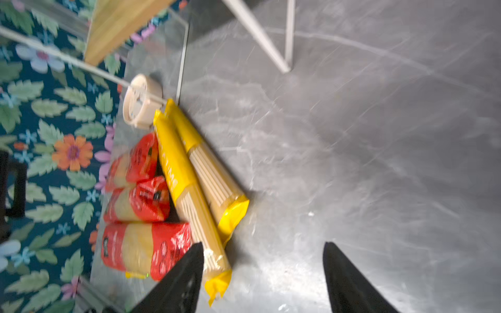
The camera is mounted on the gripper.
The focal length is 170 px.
<question>Which direction, right or left, in the camera's frame, would you tell someone to slide the red-ended packet located at [139, 203] so it sits level with the gripper side to side?</question>
<answer>Right</answer>
<question>Suppose I mirror this picture across its vertical axis. Would the red-ended packet located at [139, 203] then appear on the right or left?</question>
<answer>Right</answer>
